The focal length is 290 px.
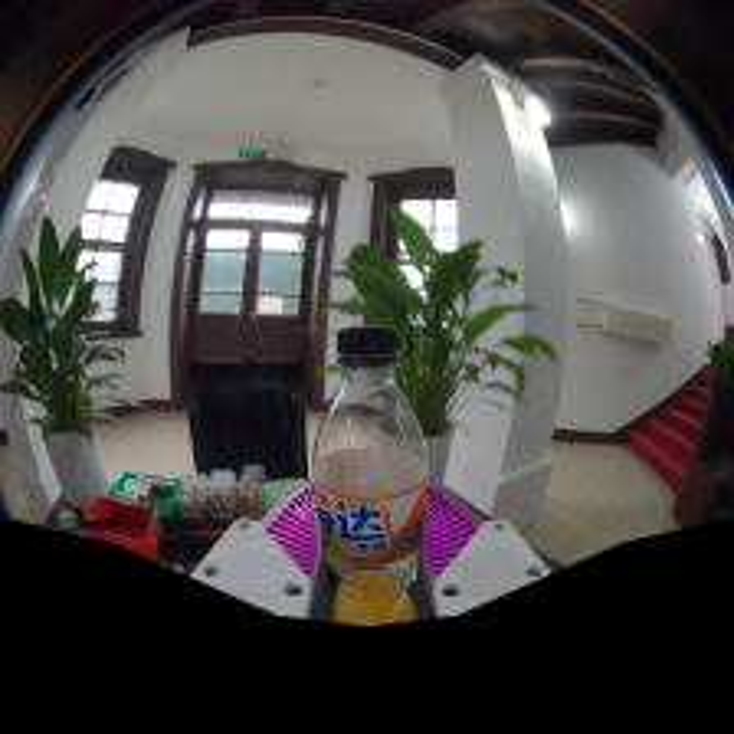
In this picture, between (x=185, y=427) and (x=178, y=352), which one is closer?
(x=185, y=427)

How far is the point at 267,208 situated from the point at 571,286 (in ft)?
12.34

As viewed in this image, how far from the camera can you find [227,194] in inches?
113.32

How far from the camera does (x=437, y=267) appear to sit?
43.6 centimetres

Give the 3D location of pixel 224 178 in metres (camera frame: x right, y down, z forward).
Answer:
(-1.818, -2.351, 2.664)

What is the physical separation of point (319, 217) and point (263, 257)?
857 millimetres

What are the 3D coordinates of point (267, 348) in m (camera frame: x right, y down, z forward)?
(-1.265, -0.204, 3.403)

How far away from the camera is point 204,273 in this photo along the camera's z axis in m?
3.00

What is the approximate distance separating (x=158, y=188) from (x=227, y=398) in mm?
3331

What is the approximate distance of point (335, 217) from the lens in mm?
3053

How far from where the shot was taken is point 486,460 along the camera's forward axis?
3.807ft

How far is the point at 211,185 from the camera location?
2731 mm

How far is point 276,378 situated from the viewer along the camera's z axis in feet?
3.14

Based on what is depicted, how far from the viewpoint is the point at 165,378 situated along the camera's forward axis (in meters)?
2.71

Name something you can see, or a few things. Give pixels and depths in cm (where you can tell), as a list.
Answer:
- dark double door (253, 263): 318.6 cm
- green sign (250, 152): 249.7 cm
- white pillar (509, 263)
- tall leafy plant (57, 345)
- clear plastic bottle (368, 476)
- black bottle cap (368, 342)

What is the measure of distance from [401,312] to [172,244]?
10.907 feet

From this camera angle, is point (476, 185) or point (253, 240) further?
point (253, 240)

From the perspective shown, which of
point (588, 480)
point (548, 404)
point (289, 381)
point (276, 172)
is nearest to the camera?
point (289, 381)
